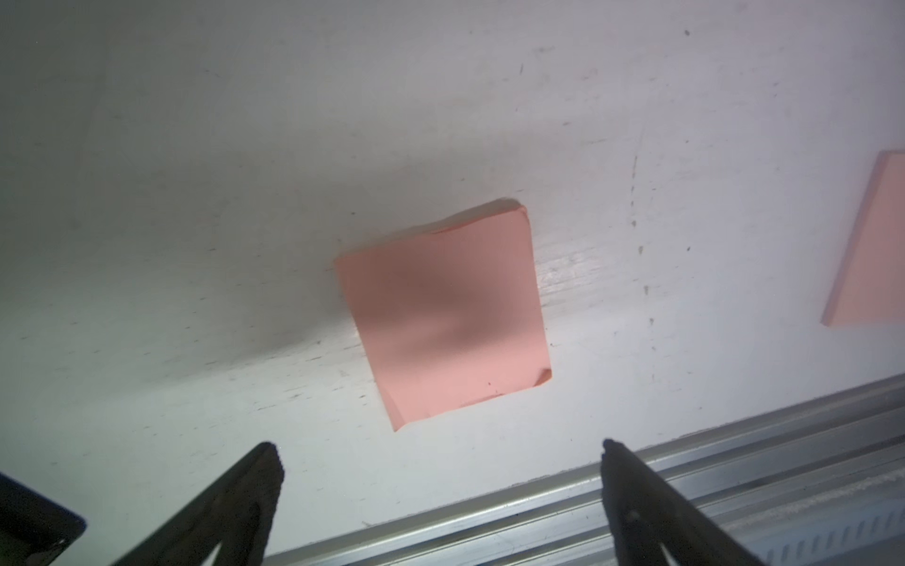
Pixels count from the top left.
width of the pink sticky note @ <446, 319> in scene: 7.8 centimetres
